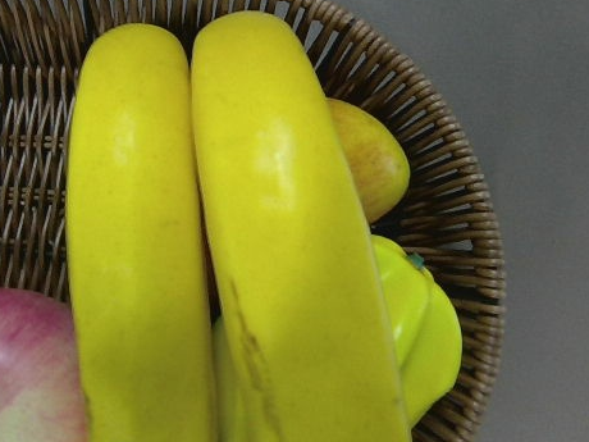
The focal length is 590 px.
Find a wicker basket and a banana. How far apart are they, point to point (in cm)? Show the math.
Wicker basket: at (30, 13), depth: about 24.7 cm
Banana: at (309, 337), depth: about 12.8 cm
Offset in the image plane: about 13.9 cm
Depth offset = 24.7 - 12.8 = 11.9 cm
Total distance = sqrt(offset in the image plane^2 + depth offset^2) = sqrt(13.9^2 + 11.9^2) = 18.3 cm
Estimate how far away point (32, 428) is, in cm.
17.2
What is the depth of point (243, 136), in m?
0.142
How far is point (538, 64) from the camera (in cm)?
25.6
